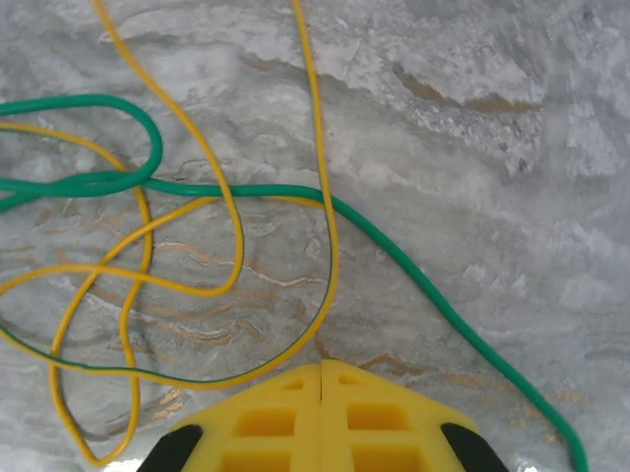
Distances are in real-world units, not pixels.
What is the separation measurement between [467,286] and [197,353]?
0.073 m

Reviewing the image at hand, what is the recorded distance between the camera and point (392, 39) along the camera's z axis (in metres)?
0.102

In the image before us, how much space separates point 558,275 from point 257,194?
0.265 ft

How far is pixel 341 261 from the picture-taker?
101 millimetres

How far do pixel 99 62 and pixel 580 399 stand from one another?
0.156 m

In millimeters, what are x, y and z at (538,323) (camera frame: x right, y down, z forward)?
(57, 22, 98)

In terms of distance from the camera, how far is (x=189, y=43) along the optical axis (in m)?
0.104

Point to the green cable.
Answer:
(394, 246)

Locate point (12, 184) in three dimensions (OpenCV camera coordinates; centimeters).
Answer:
(-7.6, -1.3, 9.5)

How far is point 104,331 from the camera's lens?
103 mm

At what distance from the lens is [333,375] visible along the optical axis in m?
0.083

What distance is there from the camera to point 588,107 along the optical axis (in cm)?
9.9

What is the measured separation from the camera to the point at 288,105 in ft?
0.336

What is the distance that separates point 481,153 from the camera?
100 mm

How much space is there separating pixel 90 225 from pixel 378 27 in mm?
95
